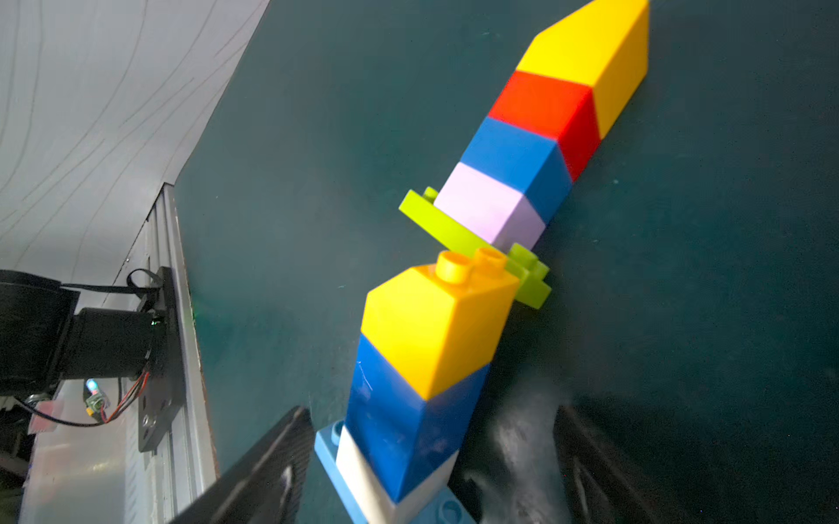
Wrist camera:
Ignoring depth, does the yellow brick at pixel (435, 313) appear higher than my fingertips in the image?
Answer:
Yep.
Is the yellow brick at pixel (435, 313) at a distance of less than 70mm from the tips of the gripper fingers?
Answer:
Yep.
